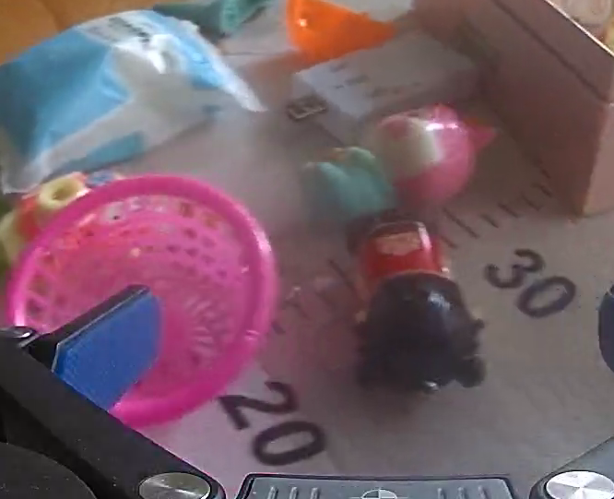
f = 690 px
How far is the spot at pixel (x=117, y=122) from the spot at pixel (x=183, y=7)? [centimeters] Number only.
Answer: 13.2
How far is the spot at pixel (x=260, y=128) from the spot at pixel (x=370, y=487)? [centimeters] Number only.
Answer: 25.5
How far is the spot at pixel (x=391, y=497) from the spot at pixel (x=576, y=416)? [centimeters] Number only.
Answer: 14.6
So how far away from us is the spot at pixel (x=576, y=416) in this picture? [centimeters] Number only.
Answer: 19.1
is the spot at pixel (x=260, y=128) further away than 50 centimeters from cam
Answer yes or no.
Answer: No
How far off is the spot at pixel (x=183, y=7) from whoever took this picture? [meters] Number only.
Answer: 0.378
